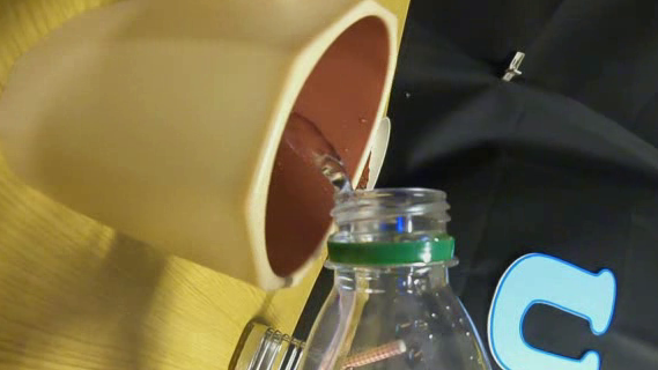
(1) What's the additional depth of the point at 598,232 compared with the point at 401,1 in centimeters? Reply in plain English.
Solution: Relative to the camera, the point at 598,232 is deeper than the point at 401,1 by 23.5 cm.
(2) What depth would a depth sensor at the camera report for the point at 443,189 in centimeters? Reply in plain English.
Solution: The point at 443,189 lies at roughly 80.8 cm from the camera.
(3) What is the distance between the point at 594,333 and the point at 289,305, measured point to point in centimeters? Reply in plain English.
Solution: The 3D distance between the point at 594,333 and the point at 289,305 comes to 62.4 cm.
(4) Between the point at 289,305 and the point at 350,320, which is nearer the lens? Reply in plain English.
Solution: The point at 350,320 and the point at 289,305 differ in depth, and the closer of them is the point at 350,320.
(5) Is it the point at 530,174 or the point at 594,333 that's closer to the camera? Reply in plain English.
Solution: In this photo, of the point at 530,174 and the point at 594,333, the one closer to the camera is the point at 594,333.
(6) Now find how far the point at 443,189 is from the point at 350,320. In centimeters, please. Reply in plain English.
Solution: As the crow flies, the point at 350,320 to the point at 443,189 is 76.1 cm.
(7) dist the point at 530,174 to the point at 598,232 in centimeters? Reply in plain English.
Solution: The direct distance between the point at 530,174 and the point at 598,232 works out to 23.3 cm.
